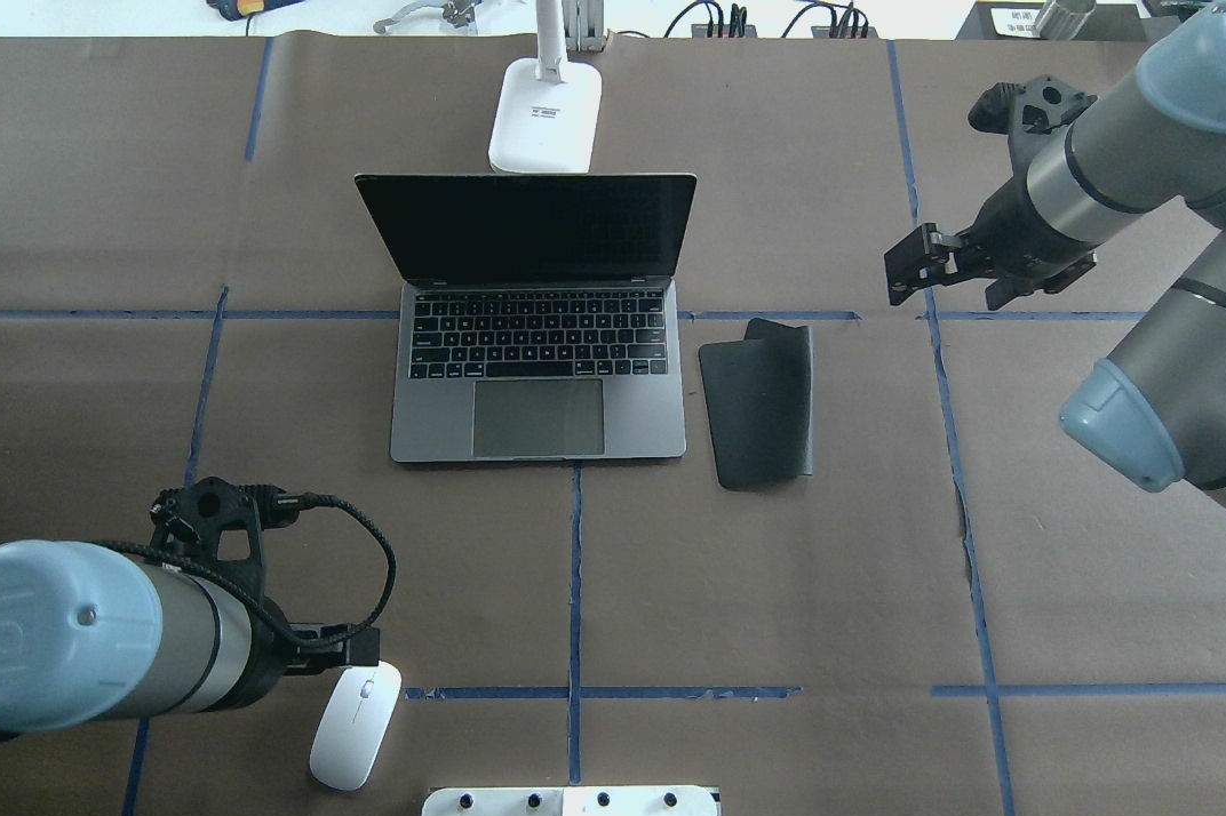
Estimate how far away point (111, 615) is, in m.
0.333
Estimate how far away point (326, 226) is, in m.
0.935
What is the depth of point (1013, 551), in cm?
80.7
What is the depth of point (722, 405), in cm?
85.9
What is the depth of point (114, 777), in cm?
72.8
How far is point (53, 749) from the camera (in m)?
0.734
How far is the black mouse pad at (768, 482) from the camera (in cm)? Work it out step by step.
Physical size ≈ 9.1 cm
Opposite edges: (725, 489), (812, 474)
Size in pixels = √((812 − 725)² + (489 − 474)²) = 88 px
Focal length ≈ 800 px
Distance = focal length × physical size ÷ size in pixels = 800 × 9.1 ÷ 88 = 82.7 cm
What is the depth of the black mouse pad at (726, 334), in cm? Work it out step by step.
Physical size ≈ 7.2 cm
Opposite edges: (699, 349), (754, 319)
Size in pixels = √((754 − 699)² + (349 − 319)²) = 63 px
Distance = focal length × physical size ÷ size in pixels = 800 × 7.2 ÷ 63 = 91.4 cm
